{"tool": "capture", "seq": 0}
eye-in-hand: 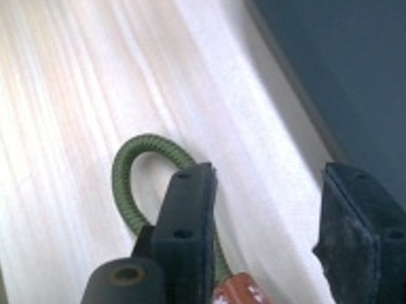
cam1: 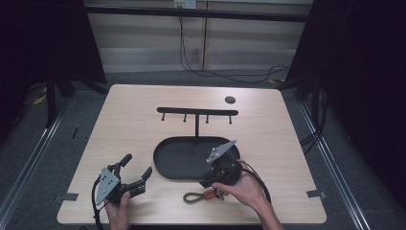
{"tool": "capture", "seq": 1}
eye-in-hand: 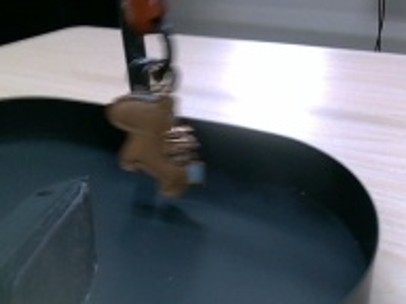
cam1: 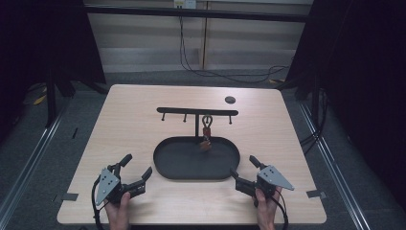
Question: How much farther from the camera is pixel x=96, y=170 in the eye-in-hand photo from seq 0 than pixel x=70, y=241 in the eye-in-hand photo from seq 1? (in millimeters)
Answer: 100

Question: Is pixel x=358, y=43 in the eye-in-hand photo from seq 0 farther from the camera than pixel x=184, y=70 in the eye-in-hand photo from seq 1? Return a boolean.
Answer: false

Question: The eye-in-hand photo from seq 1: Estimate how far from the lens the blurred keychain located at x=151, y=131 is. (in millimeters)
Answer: 223

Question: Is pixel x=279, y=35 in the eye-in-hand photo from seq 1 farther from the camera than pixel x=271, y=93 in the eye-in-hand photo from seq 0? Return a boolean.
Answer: true

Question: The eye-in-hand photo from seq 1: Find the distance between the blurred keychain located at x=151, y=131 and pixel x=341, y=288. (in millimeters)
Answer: 112

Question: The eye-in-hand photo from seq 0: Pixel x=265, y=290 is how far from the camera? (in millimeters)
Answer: 155

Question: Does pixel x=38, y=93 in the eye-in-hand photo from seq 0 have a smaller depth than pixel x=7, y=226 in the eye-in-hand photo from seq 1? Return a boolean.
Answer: false

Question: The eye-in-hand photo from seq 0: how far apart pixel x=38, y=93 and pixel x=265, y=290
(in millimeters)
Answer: 130

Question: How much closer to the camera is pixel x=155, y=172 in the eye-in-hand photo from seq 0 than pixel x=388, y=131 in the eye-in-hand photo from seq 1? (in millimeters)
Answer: 134

